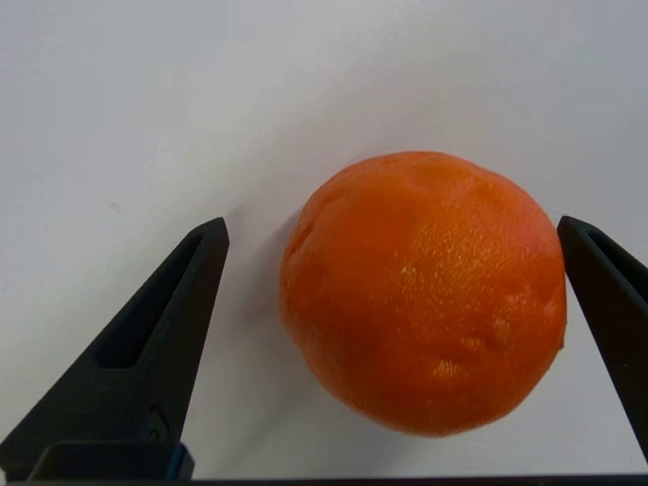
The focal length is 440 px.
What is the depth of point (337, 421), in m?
0.163
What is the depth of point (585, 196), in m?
0.181
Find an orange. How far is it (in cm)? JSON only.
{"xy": [422, 271], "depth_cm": 8.6}
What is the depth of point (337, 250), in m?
0.092
